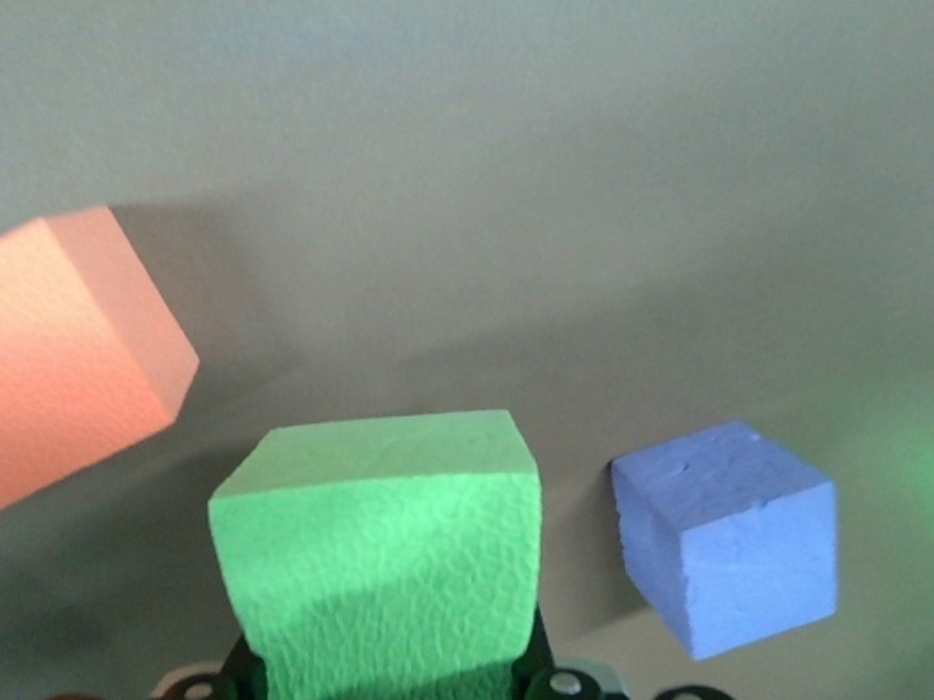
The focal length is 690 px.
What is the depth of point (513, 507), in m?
0.121
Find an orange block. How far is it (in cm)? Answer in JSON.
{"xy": [29, 358], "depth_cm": 16.6}
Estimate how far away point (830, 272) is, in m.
0.279
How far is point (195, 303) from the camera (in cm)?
23.3
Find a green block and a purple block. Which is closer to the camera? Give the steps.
Green block: at (376, 543), depth ≈ 12.2 cm
Purple block: at (727, 518), depth ≈ 23.3 cm
Comparison: 12.2 < 23.3
Answer: green block
